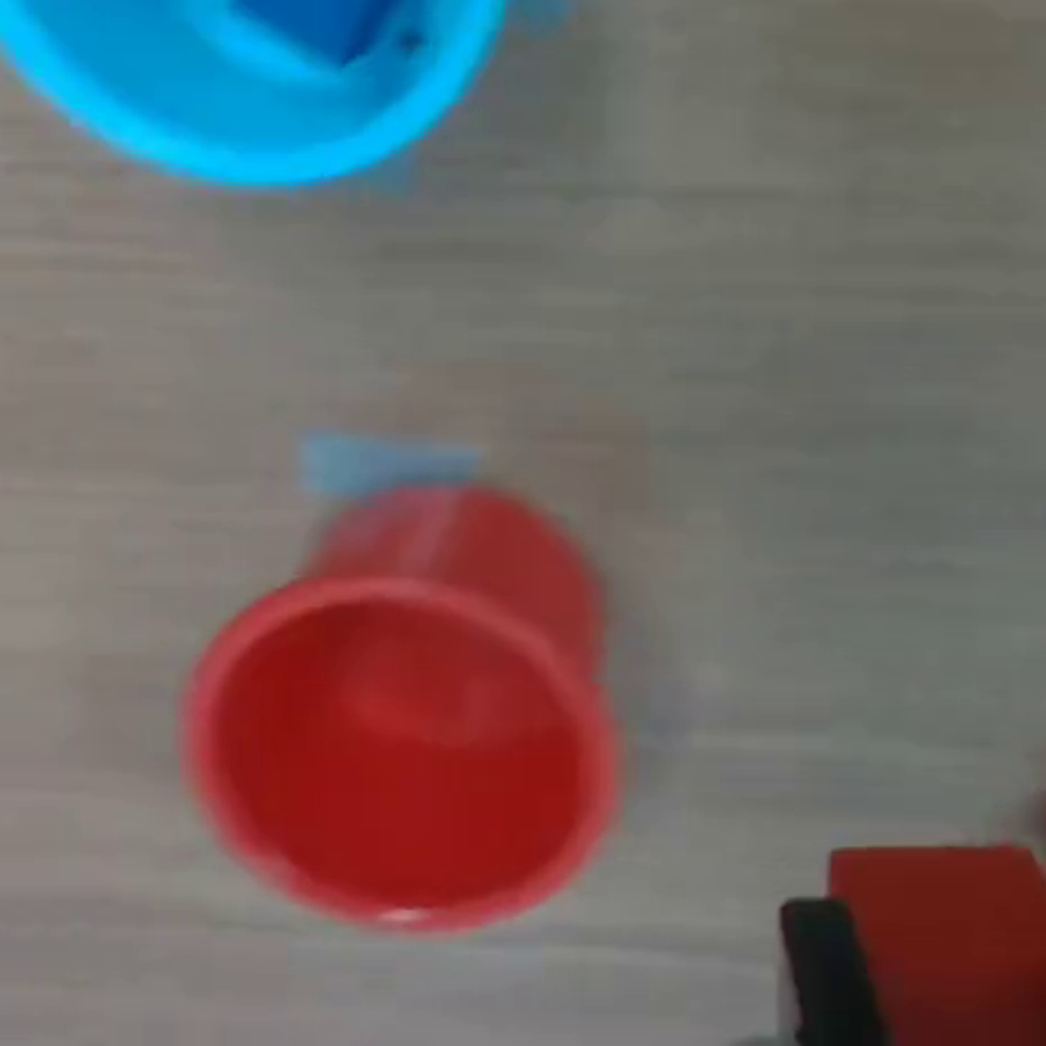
Looking at the light blue cup at pixel (139, 48) and the red cup at pixel (401, 734), what sits nearer the lens is the light blue cup.
The true width of the red cup at pixel (401, 734) is 9 centimetres.
The light blue cup at pixel (139, 48) and the red cup at pixel (401, 734) sit about 19 centimetres from each other.
